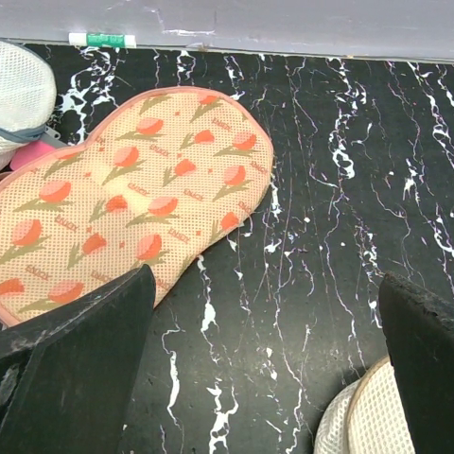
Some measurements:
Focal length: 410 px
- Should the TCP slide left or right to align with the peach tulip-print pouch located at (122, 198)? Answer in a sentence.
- In this image, the peach tulip-print pouch located at (122, 198) sits on the gripper's left.
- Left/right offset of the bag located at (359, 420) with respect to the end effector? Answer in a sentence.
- I need to move sideways to line up with the bag located at (359, 420), and the move is 78 millimeters right.
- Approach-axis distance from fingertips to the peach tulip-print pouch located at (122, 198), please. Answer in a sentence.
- The axial distance from the jaws to the peach tulip-print pouch located at (122, 198) is 198 millimeters.
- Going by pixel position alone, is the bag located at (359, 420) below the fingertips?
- Yes.
